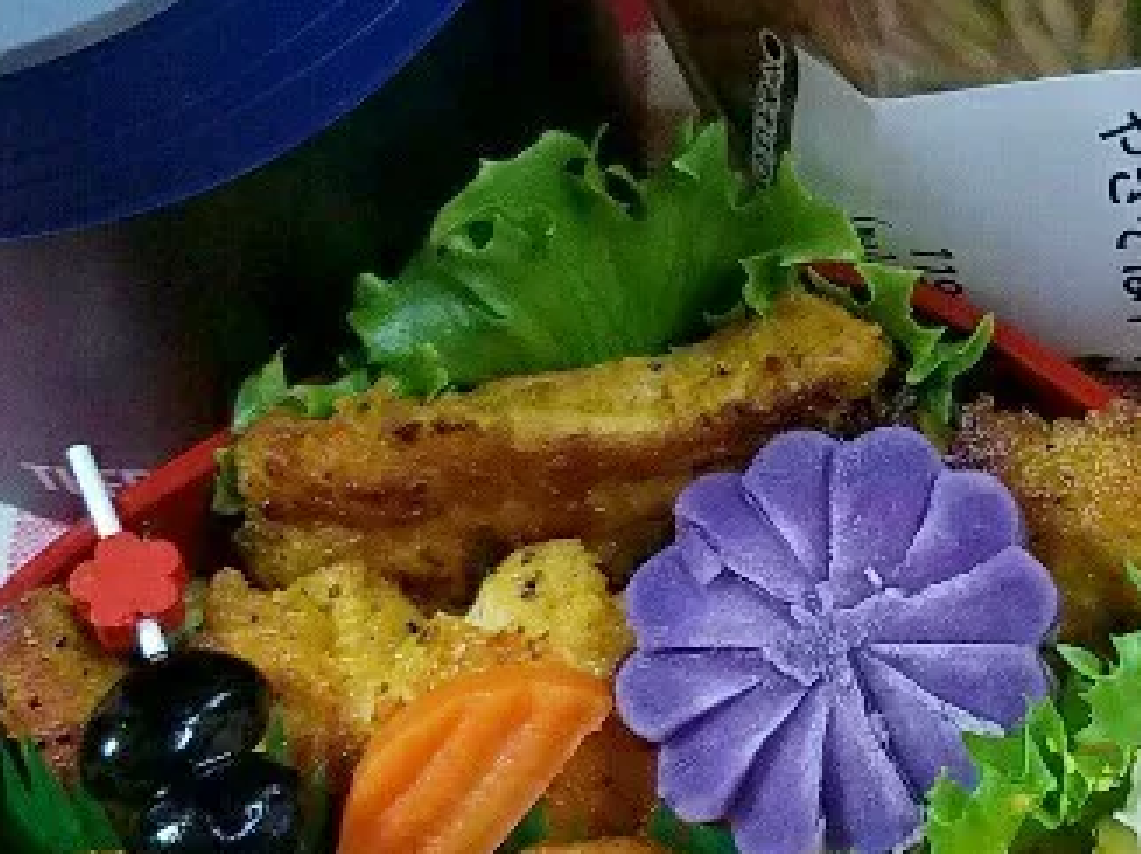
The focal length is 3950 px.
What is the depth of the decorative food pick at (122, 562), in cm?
39.4
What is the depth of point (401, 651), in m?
0.40
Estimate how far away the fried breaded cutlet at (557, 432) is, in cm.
40.3
